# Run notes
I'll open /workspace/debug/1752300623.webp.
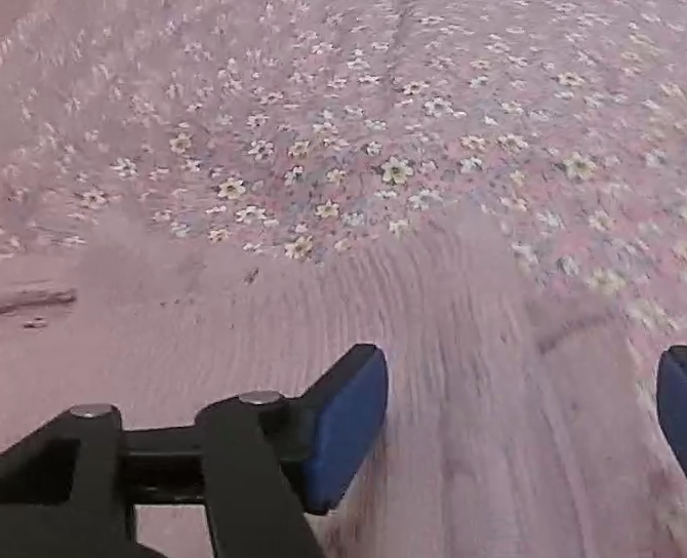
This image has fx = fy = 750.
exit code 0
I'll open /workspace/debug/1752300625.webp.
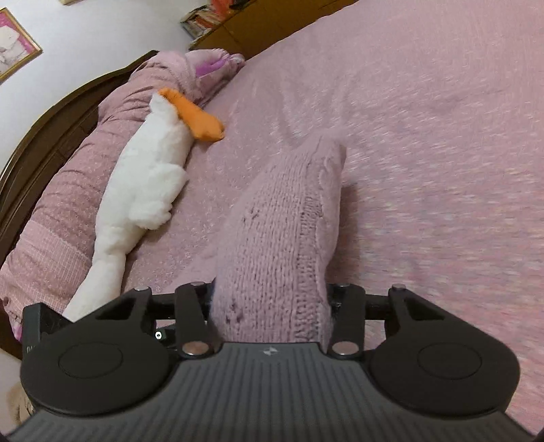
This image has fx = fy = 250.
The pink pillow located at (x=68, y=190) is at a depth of 59 centimeters.
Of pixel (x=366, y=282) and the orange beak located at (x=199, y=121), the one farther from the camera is the orange beak located at (x=199, y=121).
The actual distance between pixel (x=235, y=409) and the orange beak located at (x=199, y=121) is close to 77 centimeters.
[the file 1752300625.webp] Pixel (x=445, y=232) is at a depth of 20 centimeters.
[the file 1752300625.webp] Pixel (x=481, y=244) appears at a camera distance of 17 centimeters.
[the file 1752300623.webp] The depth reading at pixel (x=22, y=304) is 30 centimeters.
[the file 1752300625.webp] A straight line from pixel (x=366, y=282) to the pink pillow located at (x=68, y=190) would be 82 centimeters long.
